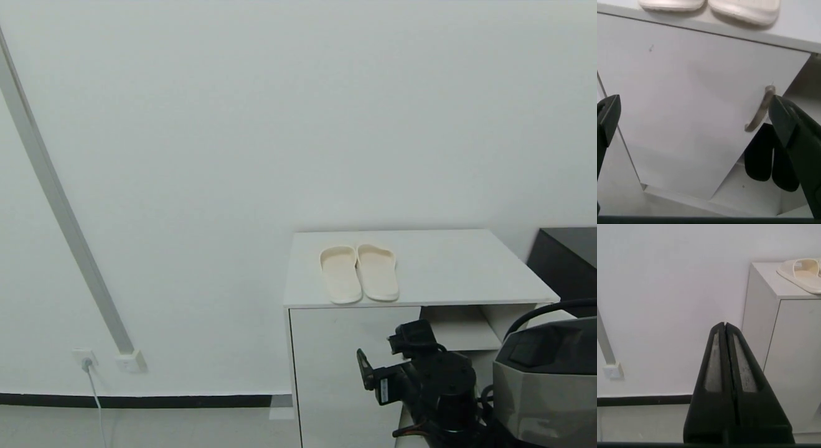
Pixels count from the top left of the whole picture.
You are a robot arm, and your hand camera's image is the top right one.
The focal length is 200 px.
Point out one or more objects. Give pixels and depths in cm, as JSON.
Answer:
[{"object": "metal handle", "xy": [762, 110], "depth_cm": 31.0}]

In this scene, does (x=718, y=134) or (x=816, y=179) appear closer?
(x=816, y=179)

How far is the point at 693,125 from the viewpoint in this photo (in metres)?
0.388

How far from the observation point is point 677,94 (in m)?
0.321

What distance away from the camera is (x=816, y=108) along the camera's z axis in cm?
51.6

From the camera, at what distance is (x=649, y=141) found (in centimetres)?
47.1

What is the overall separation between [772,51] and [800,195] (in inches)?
22.93

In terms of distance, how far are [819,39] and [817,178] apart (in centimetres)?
19.1

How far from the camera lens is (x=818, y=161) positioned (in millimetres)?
88

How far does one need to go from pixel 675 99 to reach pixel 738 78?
0.112 m

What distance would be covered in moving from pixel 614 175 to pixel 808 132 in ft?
3.222

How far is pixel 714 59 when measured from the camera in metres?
0.259

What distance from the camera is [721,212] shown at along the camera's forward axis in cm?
89.9

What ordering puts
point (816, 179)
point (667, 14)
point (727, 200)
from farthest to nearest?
point (727, 200), point (667, 14), point (816, 179)

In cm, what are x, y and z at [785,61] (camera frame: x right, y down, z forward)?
(8.8, -6.0, 25.0)

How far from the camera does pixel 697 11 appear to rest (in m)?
0.226

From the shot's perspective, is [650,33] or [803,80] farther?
[803,80]

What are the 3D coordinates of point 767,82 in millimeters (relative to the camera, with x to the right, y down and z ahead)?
(76, -39, 279)
